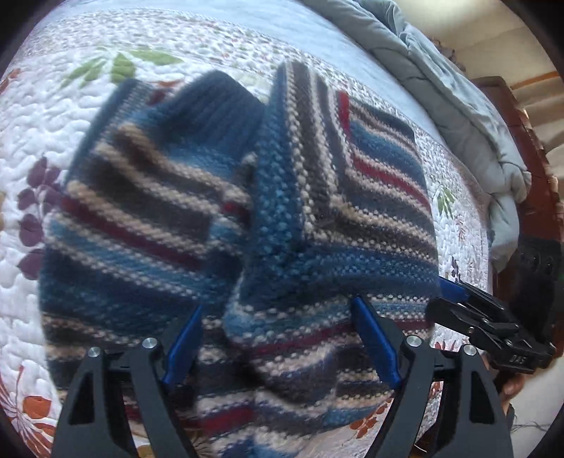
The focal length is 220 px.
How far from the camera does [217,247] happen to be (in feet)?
0.382

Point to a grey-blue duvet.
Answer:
(458, 98)

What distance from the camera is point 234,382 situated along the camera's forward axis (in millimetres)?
93

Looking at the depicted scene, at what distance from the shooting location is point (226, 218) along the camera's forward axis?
0.391 ft

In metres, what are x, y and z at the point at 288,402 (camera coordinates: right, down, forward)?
(0.003, 0.077, 0.082)

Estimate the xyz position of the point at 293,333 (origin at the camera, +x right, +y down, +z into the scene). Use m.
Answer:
(0.005, 0.042, 0.090)

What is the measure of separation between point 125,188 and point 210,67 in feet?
0.614

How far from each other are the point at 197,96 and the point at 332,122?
0.100 m

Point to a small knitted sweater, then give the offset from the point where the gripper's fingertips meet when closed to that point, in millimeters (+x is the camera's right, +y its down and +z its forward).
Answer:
[218,225], offset (-35, -43, -12)

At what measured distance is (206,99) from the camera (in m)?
0.130

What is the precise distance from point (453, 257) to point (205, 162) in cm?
46.9

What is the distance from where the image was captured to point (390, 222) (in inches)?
4.82

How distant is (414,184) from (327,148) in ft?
0.296

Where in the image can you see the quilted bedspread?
(53, 116)

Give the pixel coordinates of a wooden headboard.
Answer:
(521, 140)

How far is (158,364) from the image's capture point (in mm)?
61

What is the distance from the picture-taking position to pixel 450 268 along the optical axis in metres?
0.332

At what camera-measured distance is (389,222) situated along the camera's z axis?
12.2cm

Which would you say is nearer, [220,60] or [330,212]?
[330,212]

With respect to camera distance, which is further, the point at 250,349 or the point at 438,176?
the point at 438,176

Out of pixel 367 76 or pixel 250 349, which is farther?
pixel 367 76
